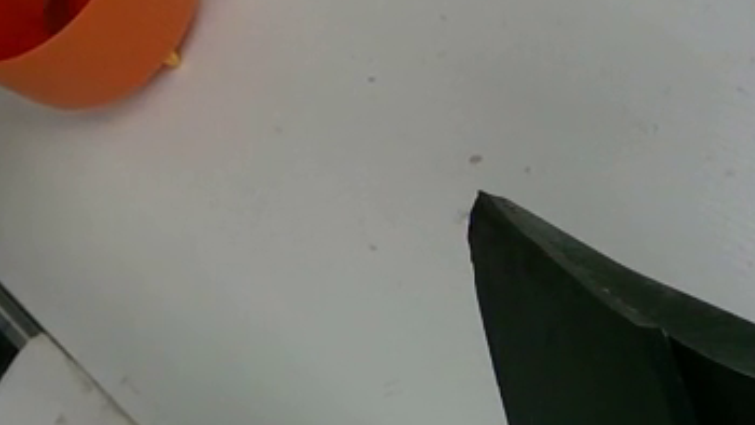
> How far left or right should I steer the arm to line up with the orange cup, in cm?
Measured sideways from the fingers, the position of the orange cup is 8.2 centimetres left.
> how far till the fingertips are even with the orange cup
(in cm)
The gripper's remaining advance to be level with the orange cup is 22.0 centimetres.
